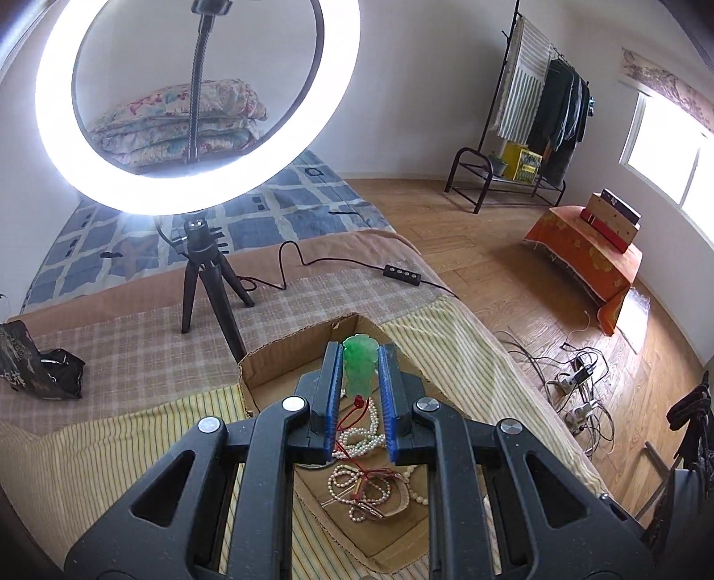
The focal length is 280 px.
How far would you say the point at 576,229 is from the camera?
44.93 inches

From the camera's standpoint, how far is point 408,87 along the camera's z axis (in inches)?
55.86

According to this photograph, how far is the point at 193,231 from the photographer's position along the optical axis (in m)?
0.224

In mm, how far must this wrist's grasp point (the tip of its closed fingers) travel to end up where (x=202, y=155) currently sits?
195

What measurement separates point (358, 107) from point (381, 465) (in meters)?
1.703

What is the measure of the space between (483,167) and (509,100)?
1.838 feet

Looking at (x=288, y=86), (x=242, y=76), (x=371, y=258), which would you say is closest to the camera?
(x=371, y=258)

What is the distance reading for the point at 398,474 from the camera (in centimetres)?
22.5

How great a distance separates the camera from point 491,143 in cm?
175.4

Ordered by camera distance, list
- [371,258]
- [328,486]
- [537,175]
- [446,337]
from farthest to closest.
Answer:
[537,175]
[371,258]
[446,337]
[328,486]

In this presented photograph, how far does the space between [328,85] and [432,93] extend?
1803 millimetres

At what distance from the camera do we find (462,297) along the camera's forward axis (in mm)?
1015

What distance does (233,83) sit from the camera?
0.701m

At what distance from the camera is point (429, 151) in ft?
6.028

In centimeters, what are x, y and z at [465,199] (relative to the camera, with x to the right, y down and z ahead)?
(78.5, -59.9, 184.6)

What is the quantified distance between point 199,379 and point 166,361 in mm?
60

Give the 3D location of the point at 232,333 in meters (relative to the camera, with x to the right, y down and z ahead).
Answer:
(-0.144, 0.059, 0.287)

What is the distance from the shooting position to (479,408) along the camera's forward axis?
319mm

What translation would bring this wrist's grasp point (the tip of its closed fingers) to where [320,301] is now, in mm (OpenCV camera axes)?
(-60, -4, 300)

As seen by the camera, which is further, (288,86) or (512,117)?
(512,117)

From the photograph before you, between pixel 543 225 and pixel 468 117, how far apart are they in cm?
105.7

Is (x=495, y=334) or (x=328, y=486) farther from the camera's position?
(x=495, y=334)

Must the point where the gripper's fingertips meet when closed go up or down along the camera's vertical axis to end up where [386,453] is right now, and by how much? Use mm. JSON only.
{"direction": "down", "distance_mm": 156}

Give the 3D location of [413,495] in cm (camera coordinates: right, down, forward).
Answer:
(5.8, 22.5, 22.0)

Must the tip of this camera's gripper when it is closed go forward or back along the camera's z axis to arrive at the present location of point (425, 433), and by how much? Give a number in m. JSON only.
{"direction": "back", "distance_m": 0.061}

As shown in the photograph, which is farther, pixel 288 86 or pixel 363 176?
pixel 363 176

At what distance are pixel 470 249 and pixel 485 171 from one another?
0.756 m
